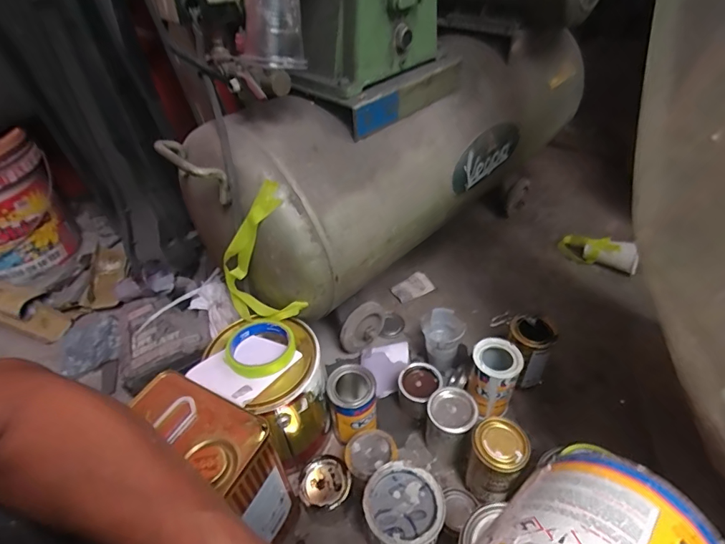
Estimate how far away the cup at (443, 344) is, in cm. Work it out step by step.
Endpoints: (443, 307), (443, 373)
Actual span ≈ 12.3 cm
Span in the image = 373 − 307 = 66 px
Focal length ≈ 410 px
Depth = focal length × actual span ÷ span in the image = 410 × 12.3 ÷ 66 = 76.4 cm
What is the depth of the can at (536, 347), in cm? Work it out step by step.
Endpoints: (523, 315), (535, 386)
Actual span ≈ 12.5 cm
Span in the image = √((535 − 523)² + (386 − 315)²) = 72 px
Depth = focal length × actual span ÷ span in the image = 410 × 12.5 ÷ 72 = 71.2 cm
